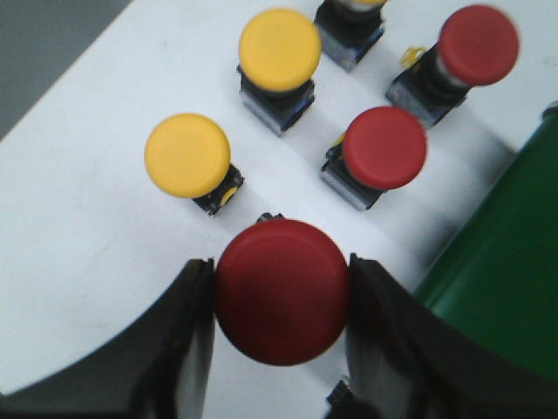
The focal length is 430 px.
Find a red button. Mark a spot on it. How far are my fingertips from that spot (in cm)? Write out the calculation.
Where the fingertips would meet: pixel (278, 314), depth: about 11.6 cm
Red button: pixel (283, 288), depth: about 11.4 cm
Forward = object depth - fingertip depth = 11.4 - 11.6 = -0.2 cm
Right of the fingertips: about 0.1 cm
Down from the fingertips: about -0.7 cm
Distance = sqrt(forward^2 + right^2 + down^2) = sqrt((-0.2)^2 + 0.1^2 + (-0.7)^2) = 0.7 cm
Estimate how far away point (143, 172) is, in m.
0.266
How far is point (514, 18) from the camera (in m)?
0.288
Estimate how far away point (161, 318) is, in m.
0.082
